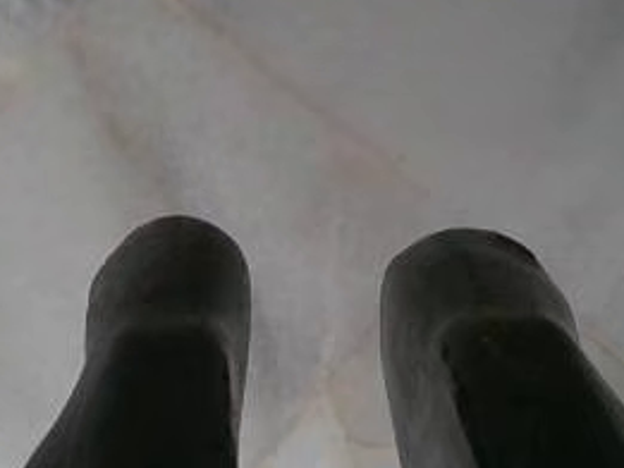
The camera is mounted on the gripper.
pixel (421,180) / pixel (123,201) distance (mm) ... 195
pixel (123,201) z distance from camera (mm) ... 637
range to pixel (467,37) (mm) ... 617
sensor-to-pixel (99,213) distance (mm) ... 638
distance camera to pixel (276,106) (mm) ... 626
